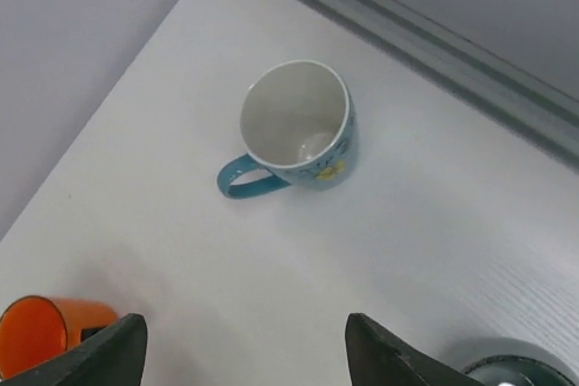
With respect to the fingers, the blue mug is located on the right.
In the pointing direction, the distance still to close between the jaws and the blue mug is 272 millimeters.
